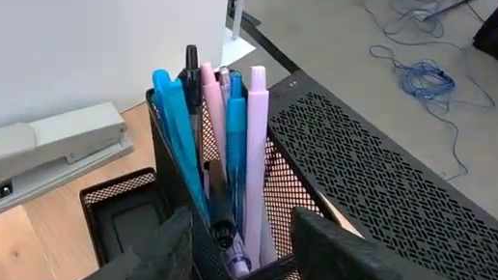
**Could you tell me how far to the left or right the grey stapler located at (x=38, y=150) is from the fingers in cm?**
Left 12.9 centimetres.

**Would a 4 centimetres advance of the TCP along its approach vector fall short of the grey stapler located at (x=38, y=150)? Return a boolean.**
True

